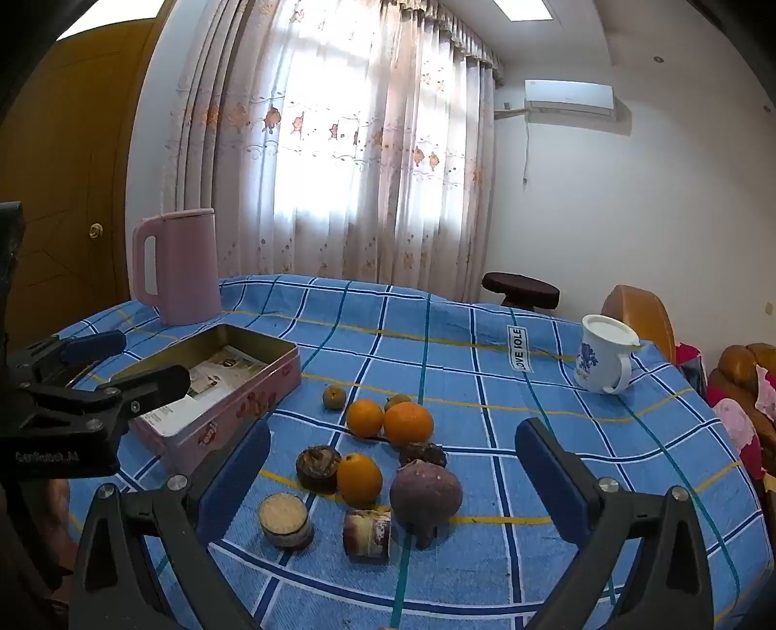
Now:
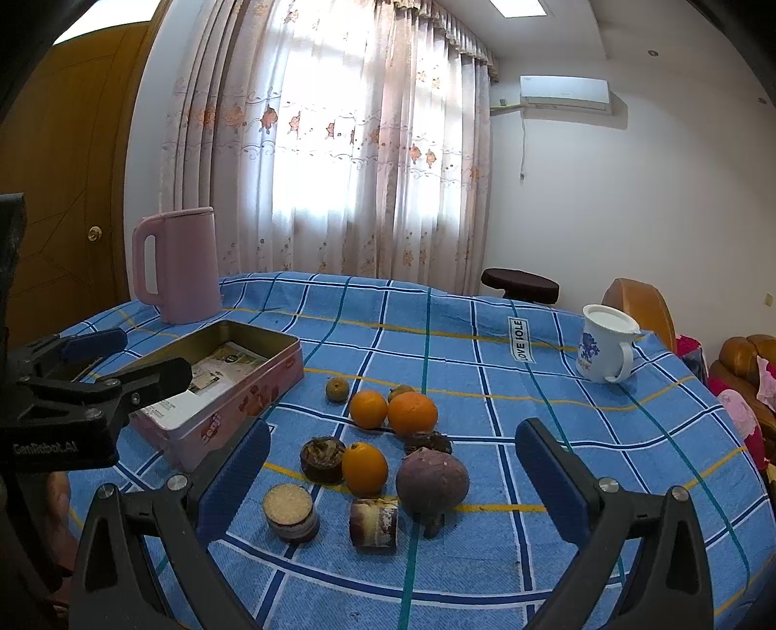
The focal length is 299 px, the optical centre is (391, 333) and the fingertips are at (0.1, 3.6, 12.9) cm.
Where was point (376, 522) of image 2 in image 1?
[369, 534]
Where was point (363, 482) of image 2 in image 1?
[358, 492]
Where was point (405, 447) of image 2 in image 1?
[400, 457]
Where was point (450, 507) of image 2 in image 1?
[443, 519]
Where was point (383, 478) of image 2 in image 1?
[377, 488]
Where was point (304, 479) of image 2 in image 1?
[299, 487]
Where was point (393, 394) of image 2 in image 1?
[389, 404]
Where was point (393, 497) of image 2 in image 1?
[387, 508]
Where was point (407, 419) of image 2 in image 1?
[403, 430]
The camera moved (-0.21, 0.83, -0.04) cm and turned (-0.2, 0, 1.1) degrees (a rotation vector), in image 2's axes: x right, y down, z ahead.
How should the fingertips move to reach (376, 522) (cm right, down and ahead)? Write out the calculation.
In image 1: (369, 534)
Lens distortion: too large to triangulate
Estimated depth ≈ 15.0 cm
Right of the camera ≈ -0.8 cm
Down from the camera ≈ 11.1 cm
From the fingertips = (right, down, depth) - fingertips = (-0.8, 11.1, 15.0) - (0.1, 3.6, 12.9) = (-0.9, 7.5, 2.1) cm
Between the fingers? no
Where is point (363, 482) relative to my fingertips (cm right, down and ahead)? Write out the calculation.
In image 1: (358, 492)
Lens distortion: too large to triangulate
Estimated depth ≈ 19.1 cm
Right of the camera ≈ -2.0 cm
Down from the camera ≈ 10.5 cm
From the fingertips = (right, down, depth) - fingertips = (-2.0, 10.5, 19.1) - (0.1, 3.6, 12.9) = (-2.1, 6.9, 6.2) cm
Between the fingers? no
